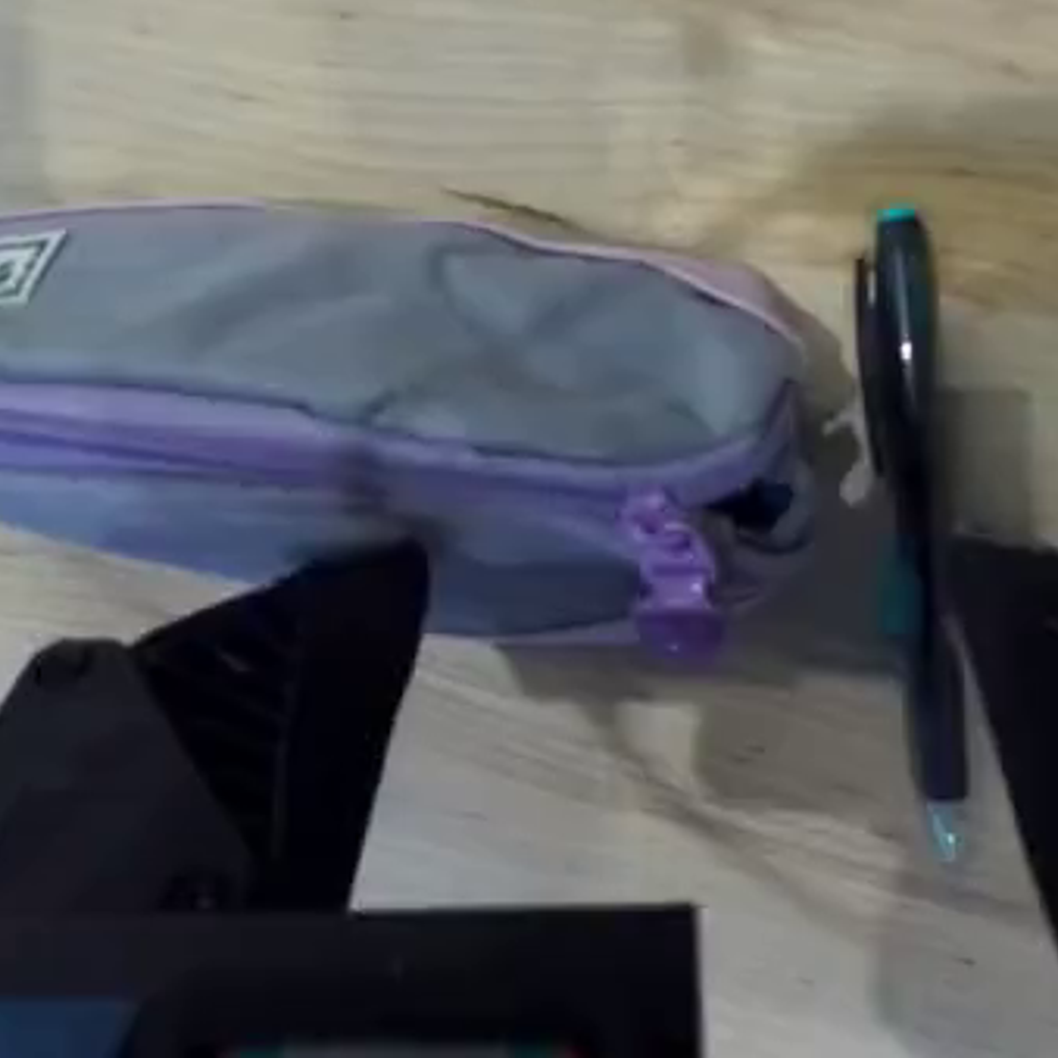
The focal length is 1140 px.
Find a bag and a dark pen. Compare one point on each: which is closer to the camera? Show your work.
Bag: at (232, 388), depth ~ 19.5 cm
Dark pen: at (897, 282), depth ~ 23.5 cm
Compare the depths: 19.5 < 23.5
Closer: bag
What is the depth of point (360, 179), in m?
0.265
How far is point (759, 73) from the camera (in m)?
0.244
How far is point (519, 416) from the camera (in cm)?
19.6
